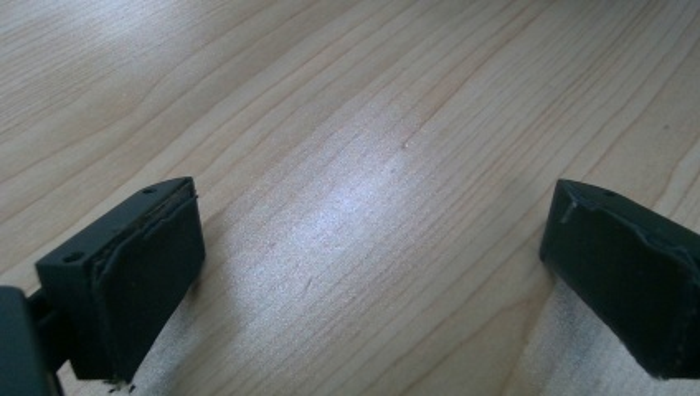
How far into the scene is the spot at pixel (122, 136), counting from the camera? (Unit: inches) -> ~4.4 in
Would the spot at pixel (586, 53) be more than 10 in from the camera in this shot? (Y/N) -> N
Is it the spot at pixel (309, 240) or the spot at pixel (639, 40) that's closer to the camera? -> the spot at pixel (309, 240)
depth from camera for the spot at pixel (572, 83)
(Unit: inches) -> ~4.8 in
